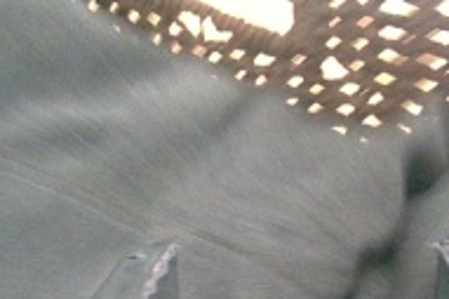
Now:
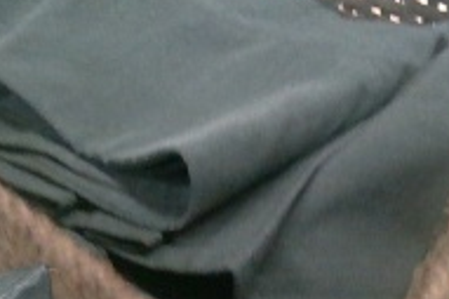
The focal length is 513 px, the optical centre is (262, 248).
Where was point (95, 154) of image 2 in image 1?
out of view
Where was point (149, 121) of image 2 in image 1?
out of view
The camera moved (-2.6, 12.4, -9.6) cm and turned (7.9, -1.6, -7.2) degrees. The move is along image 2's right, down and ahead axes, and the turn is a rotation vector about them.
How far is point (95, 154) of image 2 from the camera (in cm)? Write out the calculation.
In image 1: out of view, so can't triangulate
Depth ≈ 25.2 cm
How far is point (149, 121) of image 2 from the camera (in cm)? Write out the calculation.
In image 1: out of view, so can't triangulate
Depth ≈ 26.4 cm
